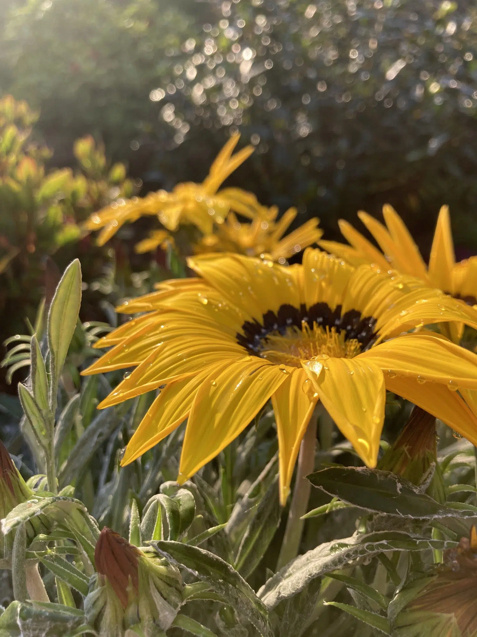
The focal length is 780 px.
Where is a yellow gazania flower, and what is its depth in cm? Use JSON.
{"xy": [182, 200], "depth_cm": 26.8}
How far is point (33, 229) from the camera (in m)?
0.29
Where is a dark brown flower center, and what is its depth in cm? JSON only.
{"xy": [307, 331], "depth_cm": 19.1}
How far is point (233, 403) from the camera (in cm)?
14.0
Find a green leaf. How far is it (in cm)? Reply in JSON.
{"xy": [339, 559], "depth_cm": 13.8}
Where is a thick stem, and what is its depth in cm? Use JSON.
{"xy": [299, 495], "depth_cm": 15.7}
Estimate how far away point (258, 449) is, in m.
0.19
